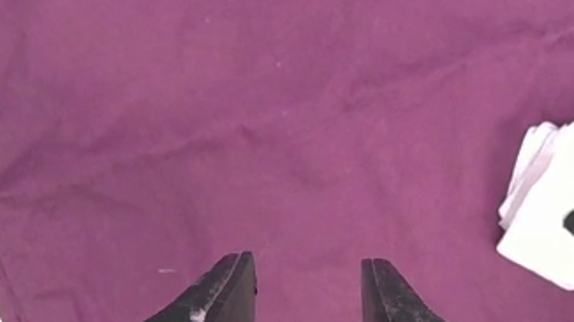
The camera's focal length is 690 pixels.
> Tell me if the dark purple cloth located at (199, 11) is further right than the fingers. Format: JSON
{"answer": false}
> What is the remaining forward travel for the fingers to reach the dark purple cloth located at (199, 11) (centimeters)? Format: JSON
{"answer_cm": 18.3}
